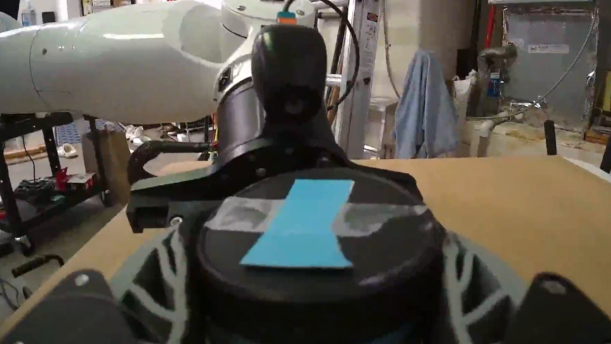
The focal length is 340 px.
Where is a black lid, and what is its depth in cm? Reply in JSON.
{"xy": [276, 306], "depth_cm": 7.2}
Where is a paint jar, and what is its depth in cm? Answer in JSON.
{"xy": [313, 340], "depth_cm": 7.3}
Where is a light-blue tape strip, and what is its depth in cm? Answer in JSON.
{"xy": [298, 239], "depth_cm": 9.1}
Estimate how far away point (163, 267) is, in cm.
8.3
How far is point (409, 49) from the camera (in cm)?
147.6
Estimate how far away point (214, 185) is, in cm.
16.0
